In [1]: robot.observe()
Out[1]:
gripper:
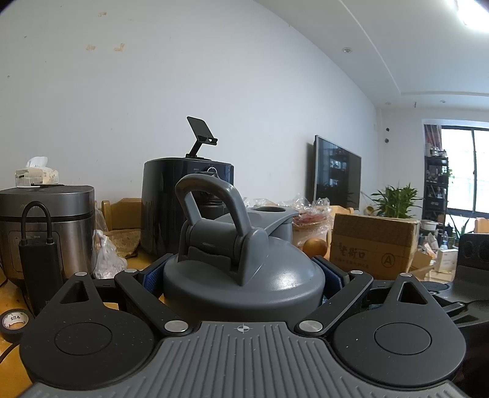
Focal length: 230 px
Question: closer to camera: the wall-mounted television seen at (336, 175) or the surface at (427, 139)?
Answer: the wall-mounted television seen at (336, 175)

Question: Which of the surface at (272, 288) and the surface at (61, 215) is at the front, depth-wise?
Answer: the surface at (272, 288)

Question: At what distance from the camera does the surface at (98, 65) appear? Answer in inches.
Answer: 27.2 inches

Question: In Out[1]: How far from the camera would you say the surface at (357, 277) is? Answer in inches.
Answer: 3.6 inches

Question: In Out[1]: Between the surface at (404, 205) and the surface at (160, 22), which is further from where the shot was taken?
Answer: the surface at (404, 205)

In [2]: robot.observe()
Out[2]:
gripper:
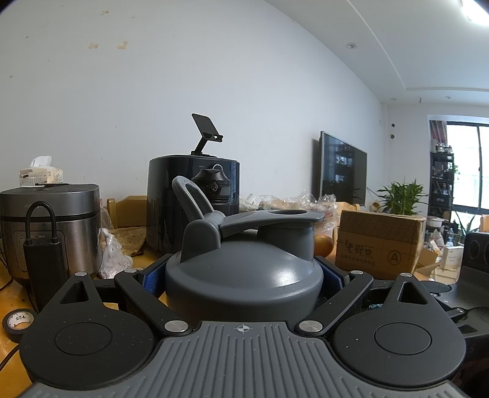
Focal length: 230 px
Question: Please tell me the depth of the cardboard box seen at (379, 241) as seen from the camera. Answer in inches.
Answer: 20.0 inches

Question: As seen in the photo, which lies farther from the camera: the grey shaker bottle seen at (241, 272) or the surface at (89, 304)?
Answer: the grey shaker bottle seen at (241, 272)

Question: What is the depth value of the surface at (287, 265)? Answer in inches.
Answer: 4.1 inches

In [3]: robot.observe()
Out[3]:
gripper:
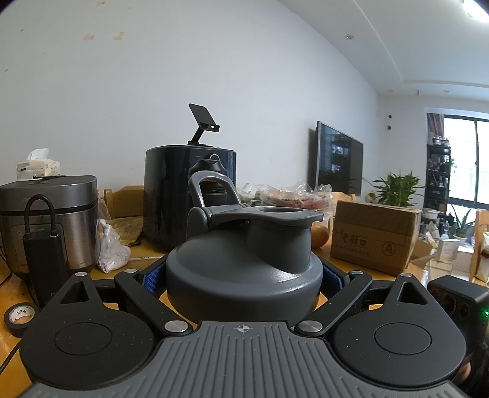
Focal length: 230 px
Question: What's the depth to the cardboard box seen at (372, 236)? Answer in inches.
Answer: 20.8 inches

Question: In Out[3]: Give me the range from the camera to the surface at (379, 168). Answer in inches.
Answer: 108.6 inches

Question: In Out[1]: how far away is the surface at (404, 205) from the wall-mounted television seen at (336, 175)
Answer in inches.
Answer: 27.4 inches

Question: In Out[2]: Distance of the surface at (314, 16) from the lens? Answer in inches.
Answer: 50.9 inches

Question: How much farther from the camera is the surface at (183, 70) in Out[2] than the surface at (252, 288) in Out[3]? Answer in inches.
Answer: 33.7 inches

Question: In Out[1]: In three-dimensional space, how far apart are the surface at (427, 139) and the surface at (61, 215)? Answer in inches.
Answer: 147.8 inches

